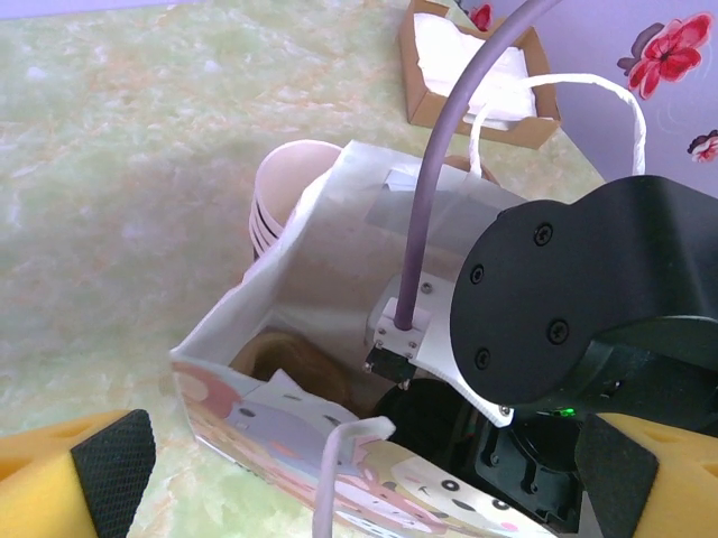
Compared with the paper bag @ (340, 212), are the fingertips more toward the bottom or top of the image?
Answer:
Bottom.
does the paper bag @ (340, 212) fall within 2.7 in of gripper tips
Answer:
No.
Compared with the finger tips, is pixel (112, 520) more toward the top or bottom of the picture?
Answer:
Bottom.
